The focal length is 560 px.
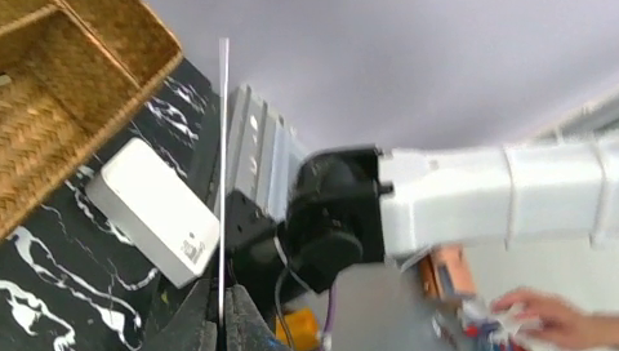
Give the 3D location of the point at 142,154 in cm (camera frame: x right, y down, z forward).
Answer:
(-12.9, -1.7, 42.1)

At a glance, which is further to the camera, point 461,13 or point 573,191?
point 461,13

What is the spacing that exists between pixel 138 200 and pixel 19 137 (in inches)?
3.59

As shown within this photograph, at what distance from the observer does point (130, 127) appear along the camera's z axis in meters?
0.467

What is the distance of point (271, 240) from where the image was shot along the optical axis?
0.432 m

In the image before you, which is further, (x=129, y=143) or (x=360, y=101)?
(x=360, y=101)

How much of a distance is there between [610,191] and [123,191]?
0.315 m

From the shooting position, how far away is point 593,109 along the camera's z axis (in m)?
0.697

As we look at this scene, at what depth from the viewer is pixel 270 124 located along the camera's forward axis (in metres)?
0.686

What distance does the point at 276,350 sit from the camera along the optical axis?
9.2 cm

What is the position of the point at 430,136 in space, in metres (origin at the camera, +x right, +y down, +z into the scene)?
(0.147, -0.047, 0.734)

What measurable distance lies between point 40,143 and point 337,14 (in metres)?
0.369

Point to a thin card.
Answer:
[223, 169]

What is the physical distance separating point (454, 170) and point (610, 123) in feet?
1.264

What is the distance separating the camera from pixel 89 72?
39.1cm

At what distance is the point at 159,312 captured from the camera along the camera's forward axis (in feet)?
1.231

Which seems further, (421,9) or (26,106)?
(421,9)

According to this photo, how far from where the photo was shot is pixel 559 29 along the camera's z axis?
0.651 m
